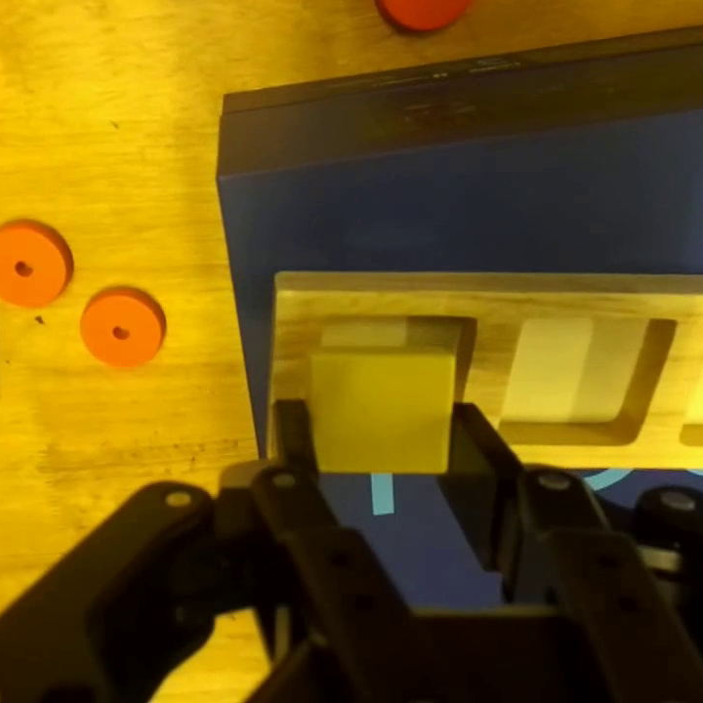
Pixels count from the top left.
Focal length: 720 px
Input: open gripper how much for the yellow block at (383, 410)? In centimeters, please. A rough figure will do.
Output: ~3 centimeters
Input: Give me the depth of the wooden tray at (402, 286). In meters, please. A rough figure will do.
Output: ~0.18 meters
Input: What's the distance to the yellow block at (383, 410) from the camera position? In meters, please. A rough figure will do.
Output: ~0.16 meters
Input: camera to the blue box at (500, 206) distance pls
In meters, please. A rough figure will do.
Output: ~0.18 meters
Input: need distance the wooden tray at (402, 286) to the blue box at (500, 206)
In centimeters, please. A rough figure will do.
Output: ~3 centimeters
